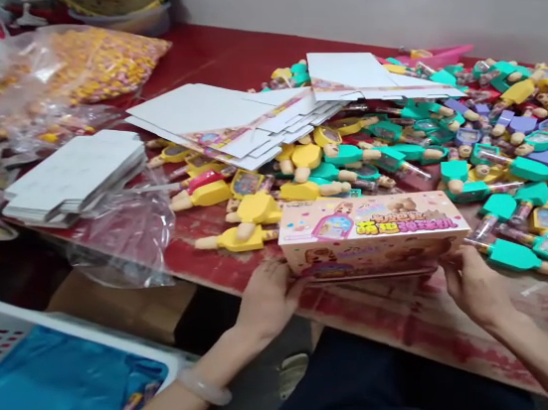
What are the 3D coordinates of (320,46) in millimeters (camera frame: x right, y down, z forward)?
(156, -747, 1034)

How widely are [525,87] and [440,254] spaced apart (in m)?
0.632

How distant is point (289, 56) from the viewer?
1.004 m

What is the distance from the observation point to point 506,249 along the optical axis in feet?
1.550

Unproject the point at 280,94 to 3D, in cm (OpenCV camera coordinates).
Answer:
(1.5, -34.1, 71.2)

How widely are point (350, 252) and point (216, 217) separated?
35.6 cm

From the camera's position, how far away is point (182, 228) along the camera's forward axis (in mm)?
663

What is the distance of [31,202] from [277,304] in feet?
1.764

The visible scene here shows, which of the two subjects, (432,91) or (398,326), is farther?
(432,91)

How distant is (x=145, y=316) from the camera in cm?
79.7

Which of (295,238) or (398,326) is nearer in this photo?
(295,238)

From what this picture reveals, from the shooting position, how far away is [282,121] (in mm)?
621

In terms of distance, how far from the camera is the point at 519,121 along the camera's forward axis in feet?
1.922

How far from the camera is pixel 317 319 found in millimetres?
502

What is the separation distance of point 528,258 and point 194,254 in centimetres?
57.3

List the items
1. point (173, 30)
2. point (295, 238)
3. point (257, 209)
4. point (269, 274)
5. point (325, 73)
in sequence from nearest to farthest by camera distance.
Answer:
point (295, 238)
point (269, 274)
point (257, 209)
point (325, 73)
point (173, 30)

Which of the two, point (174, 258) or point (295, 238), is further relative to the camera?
point (174, 258)

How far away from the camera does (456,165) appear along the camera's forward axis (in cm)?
56.1

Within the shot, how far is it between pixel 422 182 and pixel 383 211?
305 mm

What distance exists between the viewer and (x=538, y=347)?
1.000 feet

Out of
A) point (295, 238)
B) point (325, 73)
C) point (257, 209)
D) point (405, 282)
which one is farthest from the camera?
point (325, 73)

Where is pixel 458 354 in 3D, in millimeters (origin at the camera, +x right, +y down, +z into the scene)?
(258, 278, 423)

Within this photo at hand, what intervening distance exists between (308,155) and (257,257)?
264 mm
